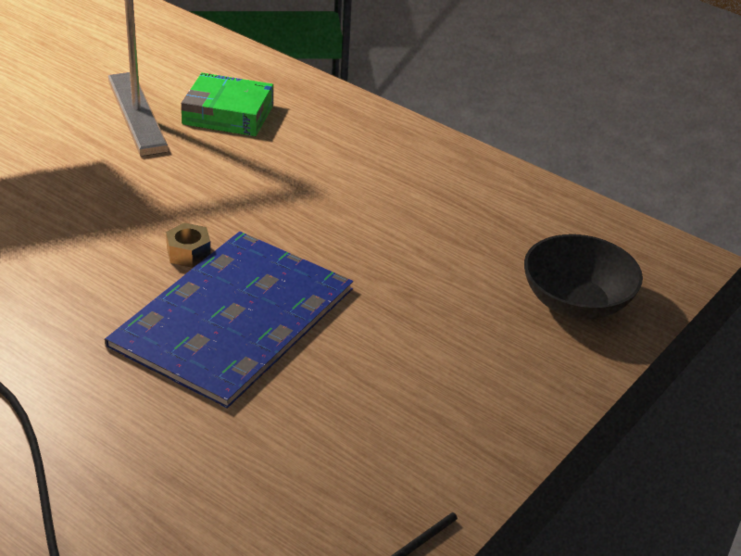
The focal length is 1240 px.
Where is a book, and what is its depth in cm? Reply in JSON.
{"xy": [230, 318], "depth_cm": 108.5}
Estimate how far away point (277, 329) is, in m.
1.077
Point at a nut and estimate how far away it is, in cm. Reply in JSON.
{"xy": [188, 245], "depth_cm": 114.7}
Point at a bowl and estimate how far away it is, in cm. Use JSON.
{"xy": [582, 275], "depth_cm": 116.7}
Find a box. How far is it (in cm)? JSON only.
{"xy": [228, 104], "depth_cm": 133.2}
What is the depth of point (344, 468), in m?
0.968
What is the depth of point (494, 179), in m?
1.297
